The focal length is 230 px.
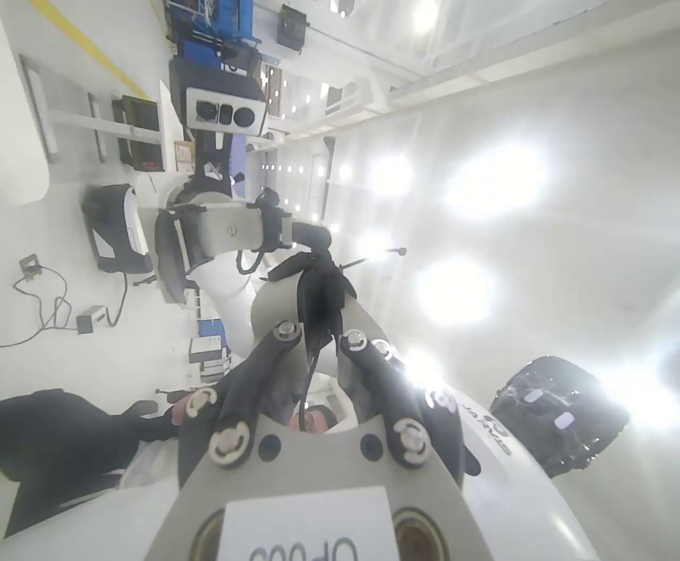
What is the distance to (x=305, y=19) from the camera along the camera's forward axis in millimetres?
4105

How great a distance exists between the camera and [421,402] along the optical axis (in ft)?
0.238

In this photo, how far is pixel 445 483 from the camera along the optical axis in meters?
0.054

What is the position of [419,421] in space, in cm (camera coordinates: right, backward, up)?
(2.5, -6.3, -3.8)

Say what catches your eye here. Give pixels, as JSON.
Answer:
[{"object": "tie", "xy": [372, 258]}]

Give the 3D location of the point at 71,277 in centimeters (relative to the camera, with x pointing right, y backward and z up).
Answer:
(-168.7, -156.3, 1.1)

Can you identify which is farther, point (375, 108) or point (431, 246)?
point (375, 108)

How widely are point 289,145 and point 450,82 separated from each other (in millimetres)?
4276

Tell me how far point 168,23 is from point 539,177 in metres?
6.287

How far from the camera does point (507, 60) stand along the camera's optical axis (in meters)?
3.312

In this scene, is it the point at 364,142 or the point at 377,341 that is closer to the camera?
the point at 377,341

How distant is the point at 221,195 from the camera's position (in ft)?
0.775

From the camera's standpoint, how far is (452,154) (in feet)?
13.580

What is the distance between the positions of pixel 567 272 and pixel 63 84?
5244 millimetres

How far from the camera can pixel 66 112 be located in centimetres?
144.5

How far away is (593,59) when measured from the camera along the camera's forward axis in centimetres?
287.9

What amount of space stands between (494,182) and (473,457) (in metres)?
4.509
